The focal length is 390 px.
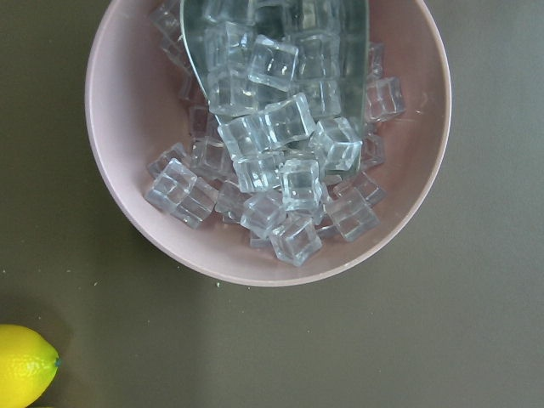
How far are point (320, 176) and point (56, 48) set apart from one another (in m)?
0.232

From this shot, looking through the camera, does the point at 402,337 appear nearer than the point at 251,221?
No

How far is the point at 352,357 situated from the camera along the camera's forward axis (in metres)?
0.332

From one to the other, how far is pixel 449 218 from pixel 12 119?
14.14 inches

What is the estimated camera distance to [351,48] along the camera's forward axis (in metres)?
0.219

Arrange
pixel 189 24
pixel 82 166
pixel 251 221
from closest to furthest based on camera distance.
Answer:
pixel 189 24 → pixel 251 221 → pixel 82 166

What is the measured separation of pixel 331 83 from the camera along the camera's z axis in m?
0.227

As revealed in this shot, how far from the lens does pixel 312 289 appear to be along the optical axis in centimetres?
32.7

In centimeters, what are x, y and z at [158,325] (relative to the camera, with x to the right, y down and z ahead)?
(-9.5, 10.1, 32.5)

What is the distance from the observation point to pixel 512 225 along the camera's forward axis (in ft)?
1.071

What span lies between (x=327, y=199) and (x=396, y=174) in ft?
0.160

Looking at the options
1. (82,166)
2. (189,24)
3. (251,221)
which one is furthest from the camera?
(82,166)

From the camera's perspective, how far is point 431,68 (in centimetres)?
22.6

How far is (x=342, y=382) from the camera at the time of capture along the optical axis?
1.096 ft

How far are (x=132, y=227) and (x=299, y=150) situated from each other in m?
0.163

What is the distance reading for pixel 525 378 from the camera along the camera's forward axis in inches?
13.33

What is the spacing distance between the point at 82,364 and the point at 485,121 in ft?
1.268

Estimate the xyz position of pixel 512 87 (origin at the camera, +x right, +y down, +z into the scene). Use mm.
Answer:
(194, -93, 316)

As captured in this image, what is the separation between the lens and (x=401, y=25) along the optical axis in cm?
23.3

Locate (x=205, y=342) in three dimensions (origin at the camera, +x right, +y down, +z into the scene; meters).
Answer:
(-0.056, 0.116, 0.328)

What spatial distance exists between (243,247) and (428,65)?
0.160 meters

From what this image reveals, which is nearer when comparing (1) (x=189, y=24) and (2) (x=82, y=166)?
(1) (x=189, y=24)

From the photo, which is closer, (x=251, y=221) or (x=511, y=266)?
(x=251, y=221)
